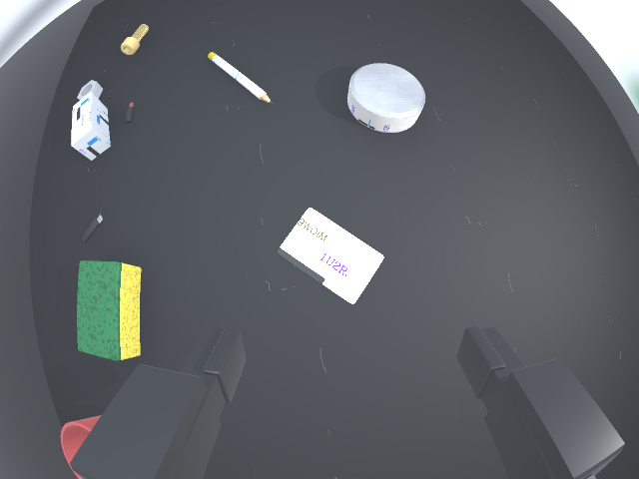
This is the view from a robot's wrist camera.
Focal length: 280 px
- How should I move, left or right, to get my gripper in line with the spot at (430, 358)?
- right
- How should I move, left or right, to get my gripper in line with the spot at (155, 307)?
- left
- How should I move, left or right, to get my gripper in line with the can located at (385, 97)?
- right
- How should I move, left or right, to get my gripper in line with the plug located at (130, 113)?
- left
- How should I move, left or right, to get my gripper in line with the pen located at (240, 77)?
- left
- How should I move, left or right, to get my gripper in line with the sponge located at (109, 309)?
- left
